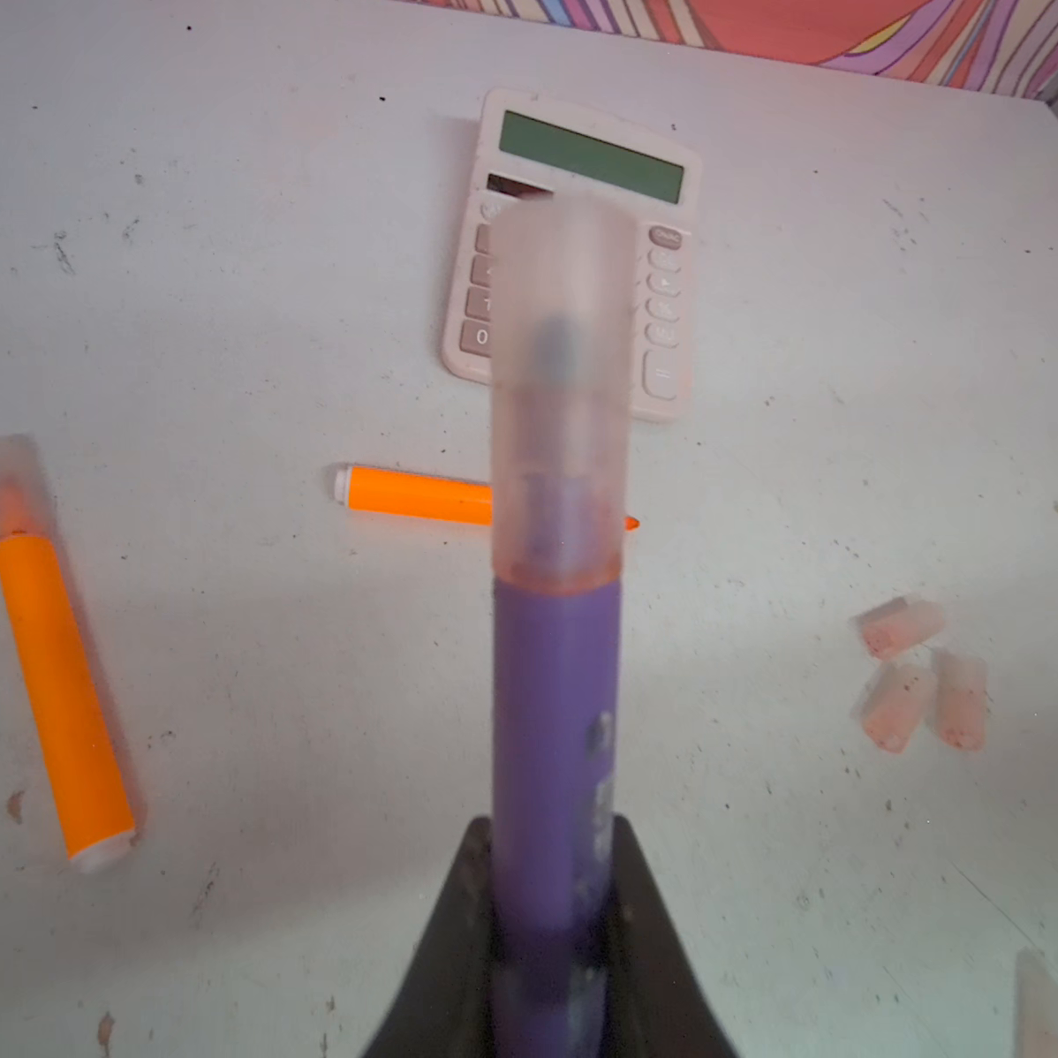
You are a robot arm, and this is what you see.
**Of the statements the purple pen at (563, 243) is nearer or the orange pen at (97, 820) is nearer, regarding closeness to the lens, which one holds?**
the purple pen is nearer

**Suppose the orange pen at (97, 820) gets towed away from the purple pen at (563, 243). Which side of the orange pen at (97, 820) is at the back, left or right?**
right

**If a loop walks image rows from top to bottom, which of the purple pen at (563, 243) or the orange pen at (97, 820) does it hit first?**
the purple pen

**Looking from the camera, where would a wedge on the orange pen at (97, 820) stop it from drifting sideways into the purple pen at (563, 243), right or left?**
right

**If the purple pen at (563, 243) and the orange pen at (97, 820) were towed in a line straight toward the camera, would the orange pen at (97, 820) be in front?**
no

